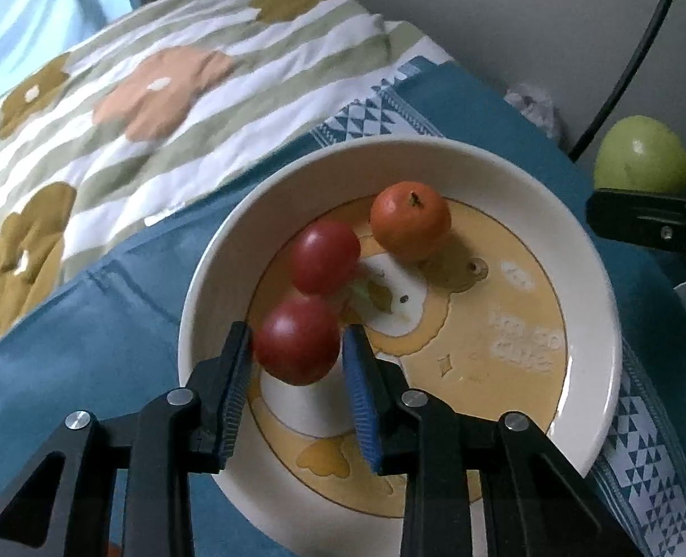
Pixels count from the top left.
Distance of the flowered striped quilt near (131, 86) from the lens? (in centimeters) Seen from the camera, the flowered striped quilt near (131, 86) lies at a depth of 50.7 cm.
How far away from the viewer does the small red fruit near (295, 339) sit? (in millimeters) The small red fruit near (295, 339) is at a depth of 104 mm.
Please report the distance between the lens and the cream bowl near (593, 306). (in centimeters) Measured from the camera, the cream bowl near (593, 306) is 14.1 cm away.
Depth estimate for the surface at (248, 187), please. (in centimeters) Seen from the camera, the surface at (248, 187) lies at a depth of 19.8 cm.
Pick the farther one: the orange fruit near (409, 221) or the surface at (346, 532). From the camera's viewpoint, the farther of the orange fruit near (409, 221) and the surface at (346, 532) is the orange fruit near (409, 221).
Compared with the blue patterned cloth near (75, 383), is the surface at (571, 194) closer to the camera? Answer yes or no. No
